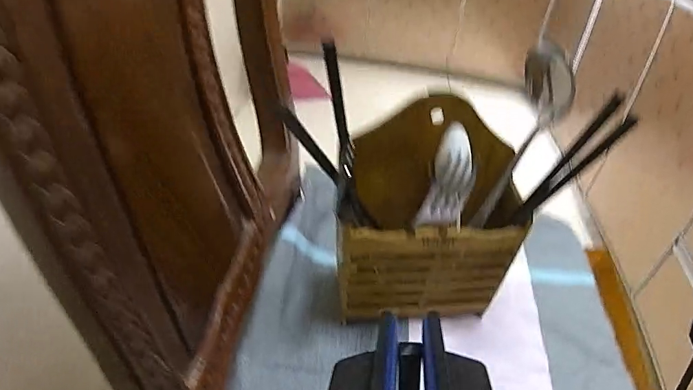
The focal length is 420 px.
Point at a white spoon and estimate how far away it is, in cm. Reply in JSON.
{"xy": [454, 165], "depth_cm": 31.0}
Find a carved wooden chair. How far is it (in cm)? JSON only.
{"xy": [84, 69], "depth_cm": 12.4}
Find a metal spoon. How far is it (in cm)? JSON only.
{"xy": [548, 76], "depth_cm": 31.7}
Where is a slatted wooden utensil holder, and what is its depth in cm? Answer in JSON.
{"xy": [432, 272], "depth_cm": 33.6}
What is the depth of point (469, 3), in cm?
163.5
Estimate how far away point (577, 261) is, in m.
0.473
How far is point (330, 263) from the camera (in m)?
0.436
